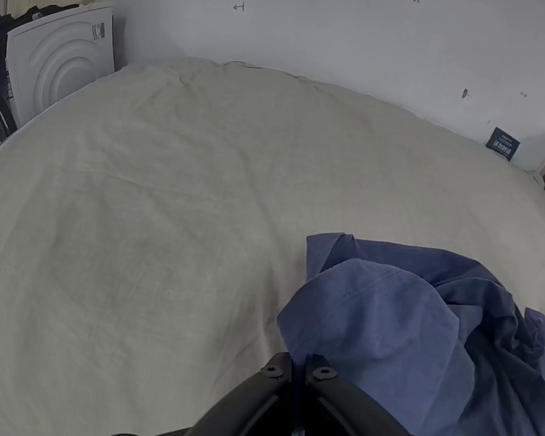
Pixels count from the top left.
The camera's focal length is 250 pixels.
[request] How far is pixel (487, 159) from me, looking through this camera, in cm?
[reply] about 67.3 cm
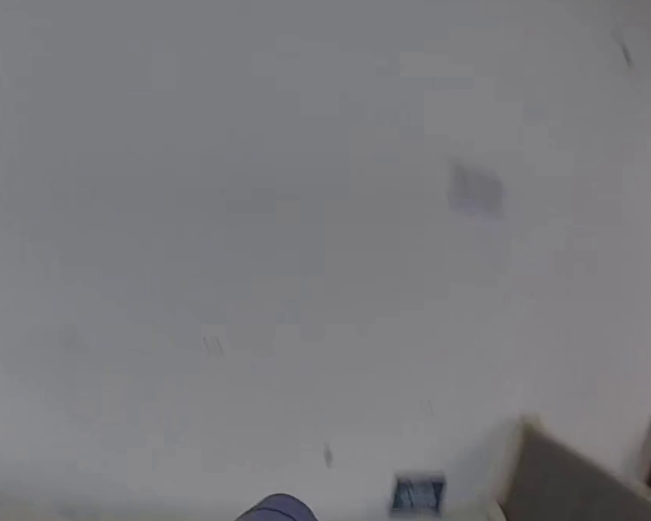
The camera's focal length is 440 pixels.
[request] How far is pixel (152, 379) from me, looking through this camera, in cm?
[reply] about 99.7 cm
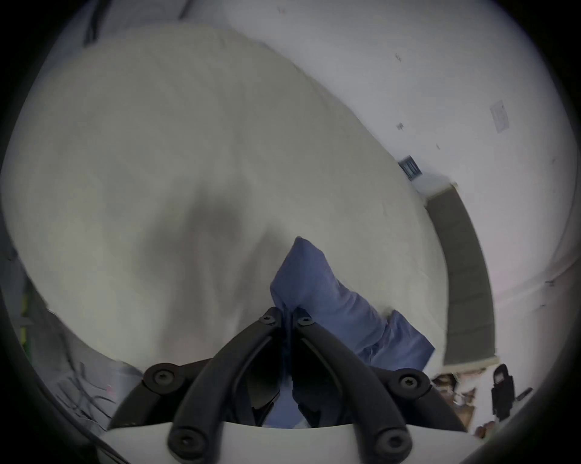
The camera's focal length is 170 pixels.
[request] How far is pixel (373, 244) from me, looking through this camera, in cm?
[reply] about 36.2 cm
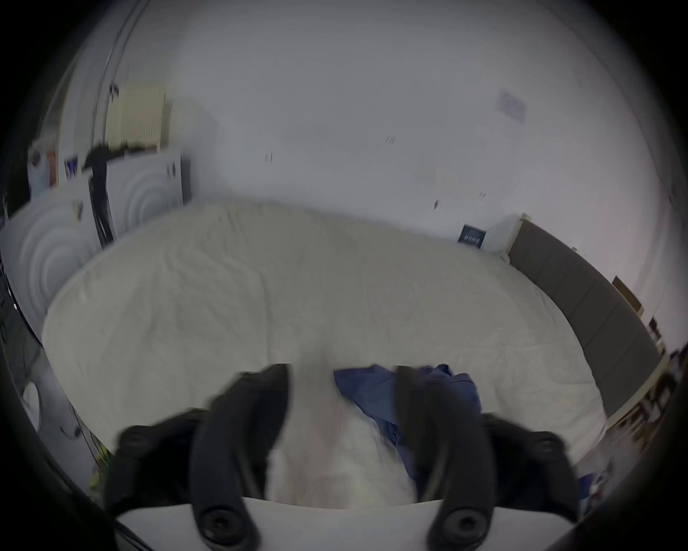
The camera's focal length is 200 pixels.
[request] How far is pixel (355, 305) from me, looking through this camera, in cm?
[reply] about 47.6 cm
